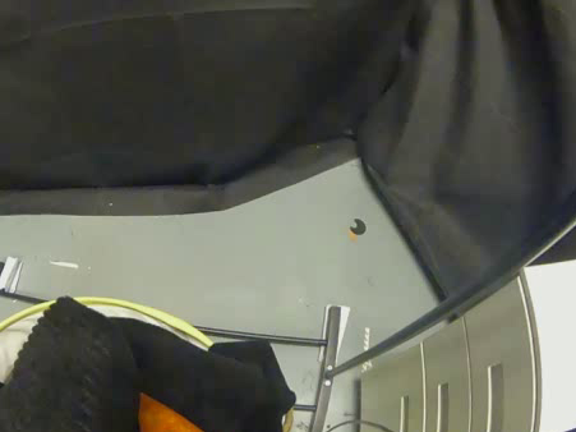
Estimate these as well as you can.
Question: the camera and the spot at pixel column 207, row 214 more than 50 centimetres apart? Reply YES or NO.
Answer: YES

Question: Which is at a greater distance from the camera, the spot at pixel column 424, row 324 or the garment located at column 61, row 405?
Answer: The spot at pixel column 424, row 324

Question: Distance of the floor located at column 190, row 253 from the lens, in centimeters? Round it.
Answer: 103 centimetres

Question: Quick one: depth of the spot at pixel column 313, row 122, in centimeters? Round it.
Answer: 108 centimetres

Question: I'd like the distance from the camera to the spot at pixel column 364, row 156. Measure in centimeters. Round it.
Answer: 121 centimetres

